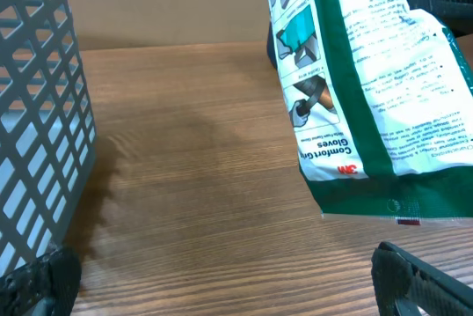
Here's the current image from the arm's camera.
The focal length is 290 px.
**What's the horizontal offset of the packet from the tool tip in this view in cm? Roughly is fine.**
10 to the right

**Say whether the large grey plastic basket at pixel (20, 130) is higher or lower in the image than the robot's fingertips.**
higher

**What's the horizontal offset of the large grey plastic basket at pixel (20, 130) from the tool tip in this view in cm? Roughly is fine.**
14 to the left

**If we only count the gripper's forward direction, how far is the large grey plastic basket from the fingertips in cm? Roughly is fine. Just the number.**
11

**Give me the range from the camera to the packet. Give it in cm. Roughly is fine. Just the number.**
18

